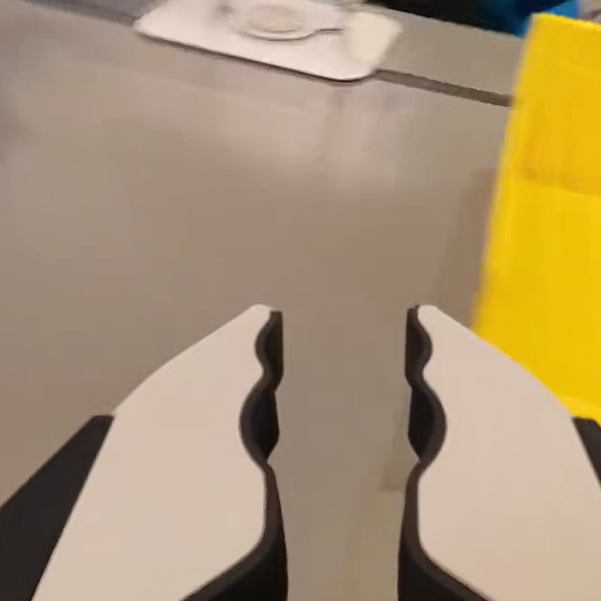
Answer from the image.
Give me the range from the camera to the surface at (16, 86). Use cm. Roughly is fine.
around 49 cm
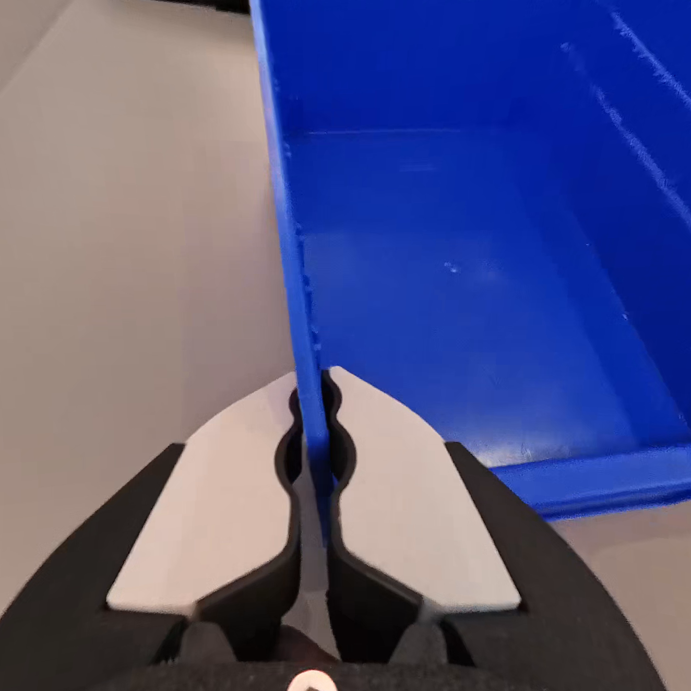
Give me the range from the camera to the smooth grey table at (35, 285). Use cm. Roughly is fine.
around 23 cm
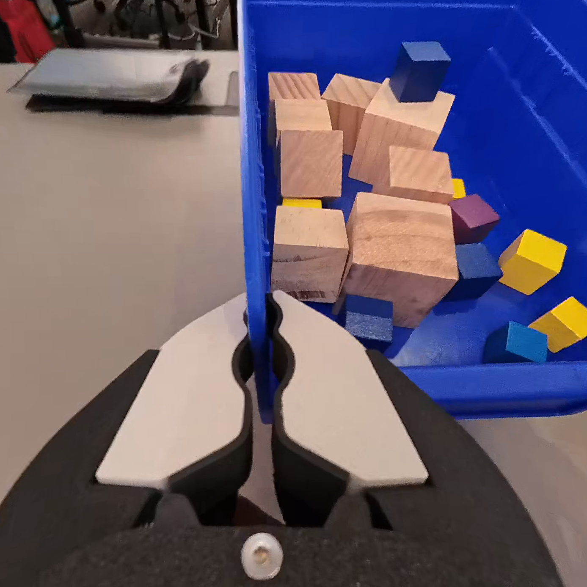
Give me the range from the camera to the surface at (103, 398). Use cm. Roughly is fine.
around 7 cm
